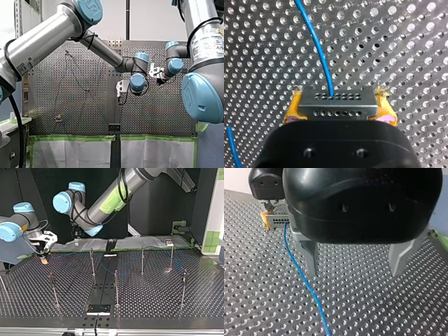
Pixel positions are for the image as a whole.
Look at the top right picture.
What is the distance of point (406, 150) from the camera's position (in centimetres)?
7.2

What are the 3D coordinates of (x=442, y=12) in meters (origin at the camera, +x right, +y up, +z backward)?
(0.112, 0.075, -0.221)

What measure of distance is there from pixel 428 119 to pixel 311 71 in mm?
177

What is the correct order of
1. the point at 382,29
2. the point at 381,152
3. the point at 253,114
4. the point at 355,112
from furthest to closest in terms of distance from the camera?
the point at 253,114 > the point at 382,29 > the point at 355,112 > the point at 381,152

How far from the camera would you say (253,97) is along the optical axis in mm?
375

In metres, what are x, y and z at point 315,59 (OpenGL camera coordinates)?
(-0.029, 0.034, -0.296)

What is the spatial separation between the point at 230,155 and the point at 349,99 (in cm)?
47.7

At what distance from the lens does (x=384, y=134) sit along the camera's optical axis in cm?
7.7

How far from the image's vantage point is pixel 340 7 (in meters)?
0.251

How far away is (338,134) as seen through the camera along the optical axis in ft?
0.254

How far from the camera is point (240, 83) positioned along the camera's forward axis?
1.197 feet

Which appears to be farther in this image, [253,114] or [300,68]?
[253,114]

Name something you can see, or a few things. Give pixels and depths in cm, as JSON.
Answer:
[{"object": "connector", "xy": [343, 104], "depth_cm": 11.4}]

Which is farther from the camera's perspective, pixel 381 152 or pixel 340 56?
pixel 340 56

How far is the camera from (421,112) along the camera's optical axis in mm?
283

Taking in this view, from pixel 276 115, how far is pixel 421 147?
0.807 ft

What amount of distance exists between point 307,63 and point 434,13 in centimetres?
17.4

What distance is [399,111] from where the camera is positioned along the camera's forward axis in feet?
0.962
